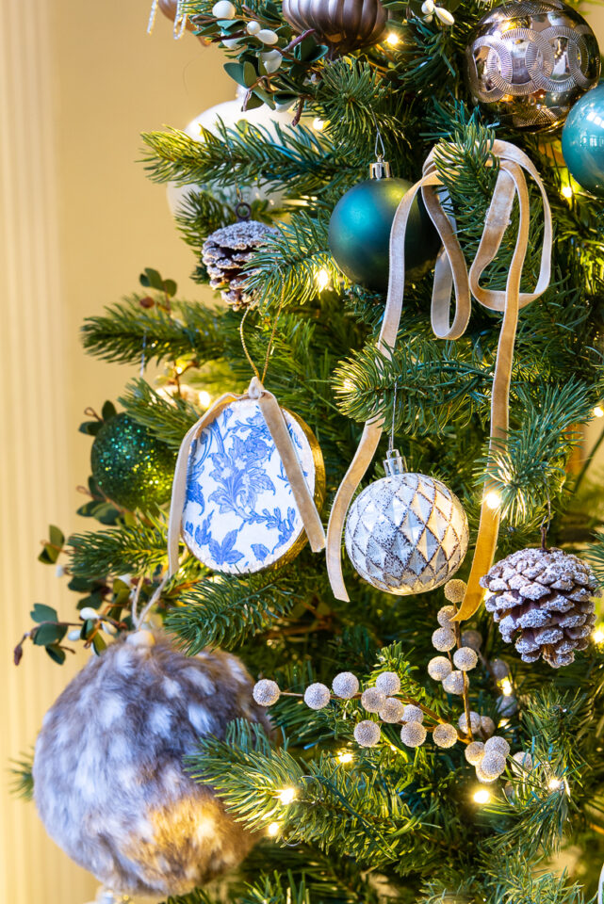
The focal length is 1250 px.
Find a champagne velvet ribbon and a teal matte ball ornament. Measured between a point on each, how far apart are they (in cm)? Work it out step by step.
Champagne velvet ribbon: at (455, 330), depth: about 81.1 cm
Teal matte ball ornament: at (374, 232), depth: about 80.6 cm
Offset in the image plane: about 8.2 cm
Depth offset = 81.1 - 80.6 = 0.5 cm
Total distance = sqrt(offset in the image plane^2 + depth offset^2) = sqrt(8.2^2 + 0.5^2) = 8.2 cm
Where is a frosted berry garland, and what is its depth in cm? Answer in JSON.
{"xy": [412, 710], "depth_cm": 83.4}
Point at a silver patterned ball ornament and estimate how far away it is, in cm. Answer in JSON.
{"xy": [405, 531], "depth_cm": 77.4}
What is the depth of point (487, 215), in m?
0.773
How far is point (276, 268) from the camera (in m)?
0.858
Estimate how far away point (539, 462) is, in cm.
74.3
